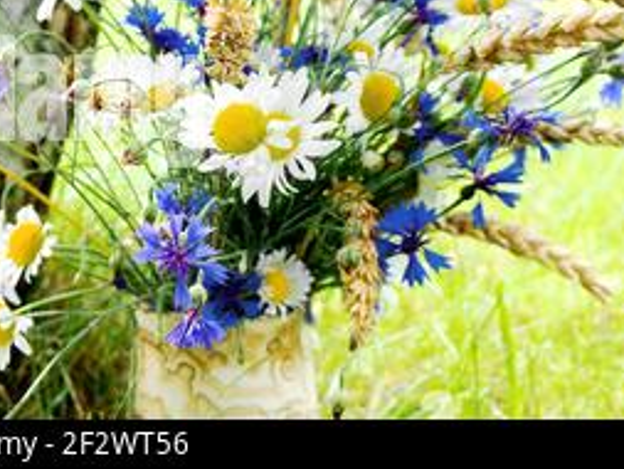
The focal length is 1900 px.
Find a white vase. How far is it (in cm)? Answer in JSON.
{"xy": [228, 373], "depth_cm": 92.2}
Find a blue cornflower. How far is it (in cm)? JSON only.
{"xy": [181, 253], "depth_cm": 83.9}
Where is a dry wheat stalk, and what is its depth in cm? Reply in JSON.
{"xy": [531, 250], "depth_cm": 85.7}
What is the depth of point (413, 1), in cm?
91.1
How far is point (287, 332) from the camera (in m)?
0.935
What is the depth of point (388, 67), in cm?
87.1
